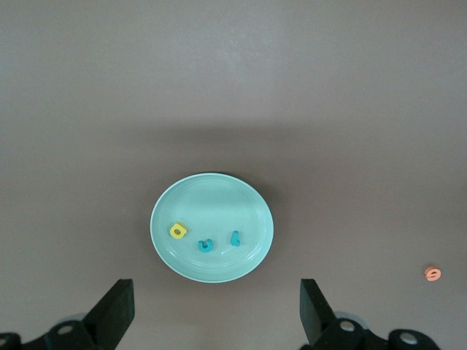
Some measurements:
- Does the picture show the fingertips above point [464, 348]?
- Yes.
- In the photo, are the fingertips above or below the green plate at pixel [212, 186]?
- The fingertips appear below the green plate at pixel [212, 186] in the photo.
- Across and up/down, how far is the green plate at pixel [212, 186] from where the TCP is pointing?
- The move is 0.027 metres to the left and 0.024 metres up.
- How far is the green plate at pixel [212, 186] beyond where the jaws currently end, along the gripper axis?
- It's 0.291 metres.
